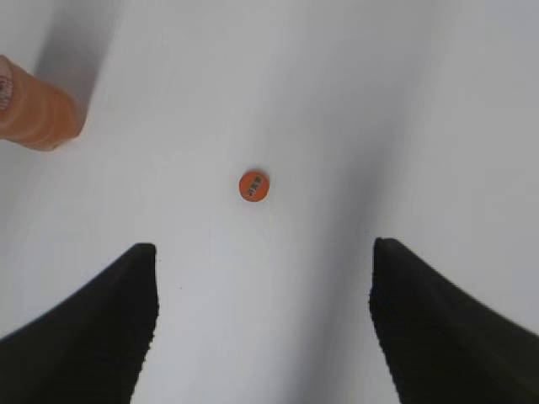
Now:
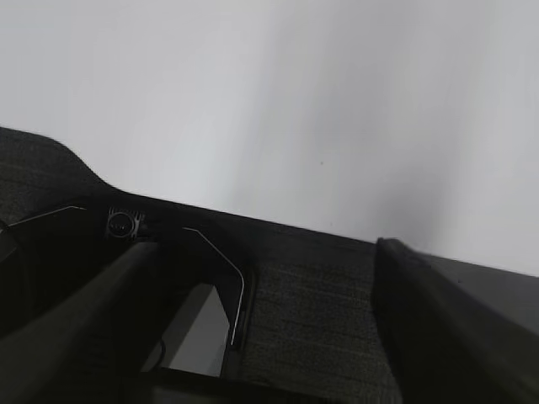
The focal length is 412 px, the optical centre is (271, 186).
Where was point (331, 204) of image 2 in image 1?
out of view
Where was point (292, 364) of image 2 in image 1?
out of view
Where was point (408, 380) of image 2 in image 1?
on the gripper
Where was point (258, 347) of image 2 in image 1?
out of view
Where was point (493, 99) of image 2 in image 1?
out of view
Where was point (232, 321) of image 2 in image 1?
out of view
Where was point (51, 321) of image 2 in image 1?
on the gripper
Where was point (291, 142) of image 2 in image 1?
out of view
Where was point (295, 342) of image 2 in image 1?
out of view
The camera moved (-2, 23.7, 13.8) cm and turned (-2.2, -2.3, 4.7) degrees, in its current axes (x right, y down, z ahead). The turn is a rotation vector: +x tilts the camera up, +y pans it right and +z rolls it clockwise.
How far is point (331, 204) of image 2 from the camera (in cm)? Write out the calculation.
Same point in image 1: out of view, so can't triangulate
Depth by eye ~ 24.9 cm
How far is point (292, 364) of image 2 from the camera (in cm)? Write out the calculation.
Same point in image 1: out of view, so can't triangulate
Depth by eye ~ 93.4 cm
